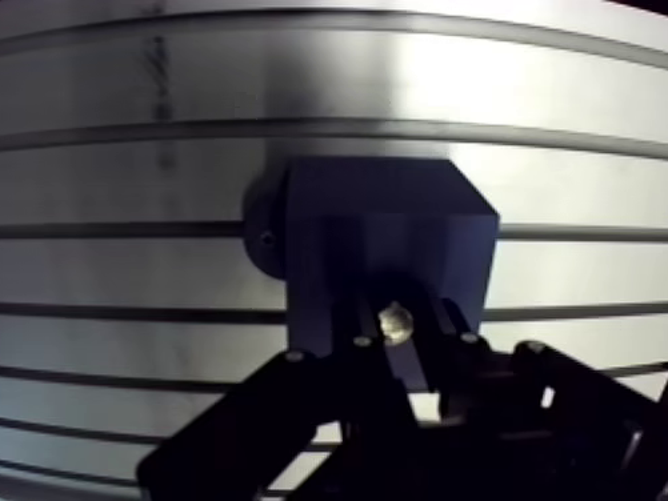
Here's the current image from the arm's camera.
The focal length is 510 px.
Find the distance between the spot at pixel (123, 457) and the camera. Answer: 31.2 cm.
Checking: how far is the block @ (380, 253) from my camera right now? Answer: 17.7 cm.
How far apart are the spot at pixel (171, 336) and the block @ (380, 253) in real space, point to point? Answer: 14.9 cm.
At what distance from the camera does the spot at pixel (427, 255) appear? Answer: 17.8 cm.
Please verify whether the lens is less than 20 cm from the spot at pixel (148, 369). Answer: No.
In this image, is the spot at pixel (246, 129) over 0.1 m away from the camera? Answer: Yes.
